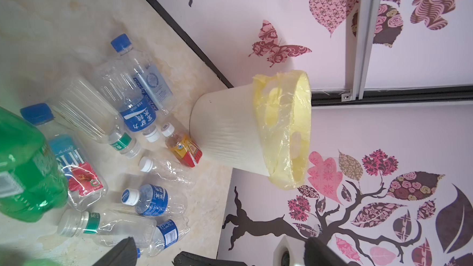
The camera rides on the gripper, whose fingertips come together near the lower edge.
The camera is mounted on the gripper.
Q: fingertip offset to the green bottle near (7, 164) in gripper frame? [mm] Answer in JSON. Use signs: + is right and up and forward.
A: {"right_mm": -192, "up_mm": 0, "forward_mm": 82}
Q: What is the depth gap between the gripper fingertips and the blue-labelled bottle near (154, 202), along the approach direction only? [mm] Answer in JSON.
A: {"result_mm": 239}
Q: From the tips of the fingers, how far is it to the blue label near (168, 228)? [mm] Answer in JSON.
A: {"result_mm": 403}
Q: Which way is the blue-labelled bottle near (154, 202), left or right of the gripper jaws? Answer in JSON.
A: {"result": "left"}
